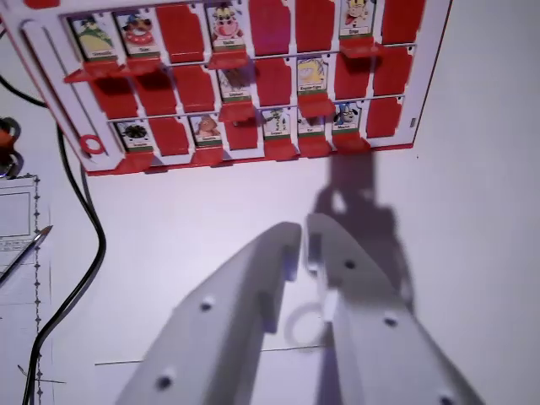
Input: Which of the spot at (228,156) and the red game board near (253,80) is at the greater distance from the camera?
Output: The spot at (228,156)
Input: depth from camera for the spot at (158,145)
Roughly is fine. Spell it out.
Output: Two hundred sixty-two millimetres
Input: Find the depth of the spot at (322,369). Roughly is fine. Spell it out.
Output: Two hundred sixty-six millimetres
